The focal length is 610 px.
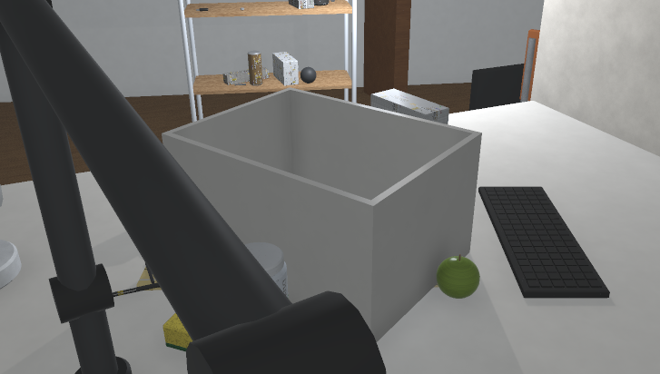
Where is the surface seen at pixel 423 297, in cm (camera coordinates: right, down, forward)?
(14.4, 16.9, 92.5)

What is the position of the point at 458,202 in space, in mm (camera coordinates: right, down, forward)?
(199, 25, 935)

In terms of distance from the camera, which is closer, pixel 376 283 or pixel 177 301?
pixel 177 301

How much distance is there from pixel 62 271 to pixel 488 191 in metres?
0.822

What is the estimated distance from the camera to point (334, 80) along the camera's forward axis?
2.535 meters

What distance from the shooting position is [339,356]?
20.8cm

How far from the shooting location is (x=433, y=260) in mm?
919

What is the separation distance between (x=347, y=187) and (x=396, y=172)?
0.124 m

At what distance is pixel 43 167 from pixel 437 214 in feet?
1.721

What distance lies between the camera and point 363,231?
753 mm

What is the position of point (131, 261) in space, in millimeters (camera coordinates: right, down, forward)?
(-333, 125, 1027)

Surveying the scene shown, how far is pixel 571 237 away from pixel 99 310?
0.771 metres

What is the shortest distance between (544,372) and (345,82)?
6.140 feet

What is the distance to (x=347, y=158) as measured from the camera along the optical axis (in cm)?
111.9

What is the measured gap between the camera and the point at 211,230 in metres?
0.263

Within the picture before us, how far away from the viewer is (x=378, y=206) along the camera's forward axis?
0.737m

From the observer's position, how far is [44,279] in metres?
0.987

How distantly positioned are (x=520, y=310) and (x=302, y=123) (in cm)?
52.5

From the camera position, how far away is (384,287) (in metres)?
0.810
